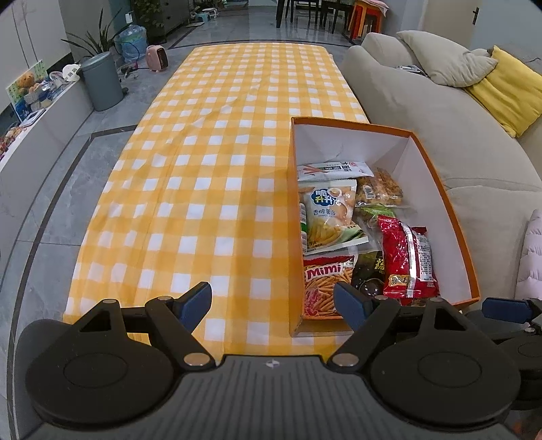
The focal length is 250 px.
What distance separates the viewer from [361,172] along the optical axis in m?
0.39

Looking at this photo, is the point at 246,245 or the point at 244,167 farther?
the point at 244,167

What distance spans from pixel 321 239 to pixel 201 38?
3087mm

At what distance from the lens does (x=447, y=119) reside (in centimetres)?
63.1

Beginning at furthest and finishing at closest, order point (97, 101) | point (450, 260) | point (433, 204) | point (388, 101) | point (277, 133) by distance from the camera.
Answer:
1. point (97, 101)
2. point (388, 101)
3. point (277, 133)
4. point (433, 204)
5. point (450, 260)

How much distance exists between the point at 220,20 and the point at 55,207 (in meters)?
3.77

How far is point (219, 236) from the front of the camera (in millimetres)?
377

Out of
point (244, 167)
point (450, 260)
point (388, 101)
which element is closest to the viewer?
point (450, 260)

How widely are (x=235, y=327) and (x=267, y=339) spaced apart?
44 millimetres

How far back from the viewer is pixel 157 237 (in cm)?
37.3

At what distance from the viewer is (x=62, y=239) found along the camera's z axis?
2.691 ft

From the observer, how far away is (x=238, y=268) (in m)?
0.35

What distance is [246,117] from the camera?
1.808ft

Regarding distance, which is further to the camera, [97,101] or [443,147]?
[97,101]

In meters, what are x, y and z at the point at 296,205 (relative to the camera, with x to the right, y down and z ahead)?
(0.027, -0.022, 0.278)

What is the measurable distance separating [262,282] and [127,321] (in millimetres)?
264

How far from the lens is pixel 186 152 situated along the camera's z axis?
48.1 cm

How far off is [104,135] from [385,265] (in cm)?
157.1

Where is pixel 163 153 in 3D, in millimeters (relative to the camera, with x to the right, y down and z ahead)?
(-226, -151, 480)

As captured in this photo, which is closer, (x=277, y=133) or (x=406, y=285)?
(x=406, y=285)

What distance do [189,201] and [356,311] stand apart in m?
0.36

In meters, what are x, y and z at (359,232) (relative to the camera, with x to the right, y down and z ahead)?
(0.124, 0.009, 0.343)

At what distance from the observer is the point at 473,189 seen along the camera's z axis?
0.48 meters
